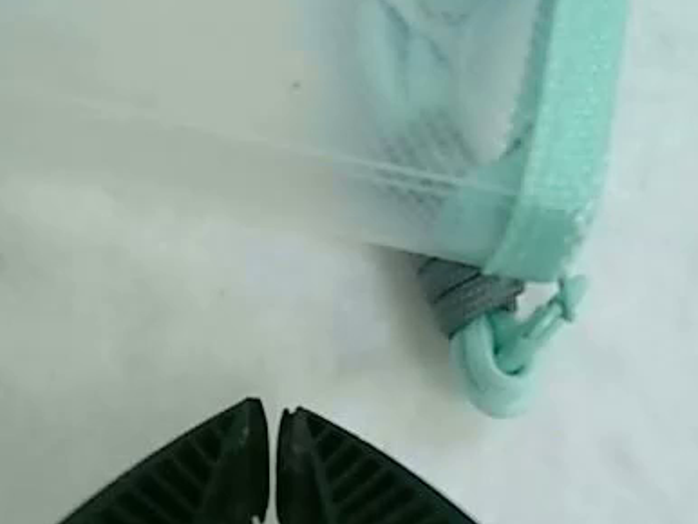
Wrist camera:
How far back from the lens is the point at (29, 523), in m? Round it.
Somewhere near 0.14 metres.
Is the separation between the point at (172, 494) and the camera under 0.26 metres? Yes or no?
Yes.
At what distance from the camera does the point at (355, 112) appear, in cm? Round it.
That's 17 centimetres.
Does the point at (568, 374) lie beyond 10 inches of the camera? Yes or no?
No.
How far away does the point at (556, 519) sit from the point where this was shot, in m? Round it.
Close to 0.16 metres.
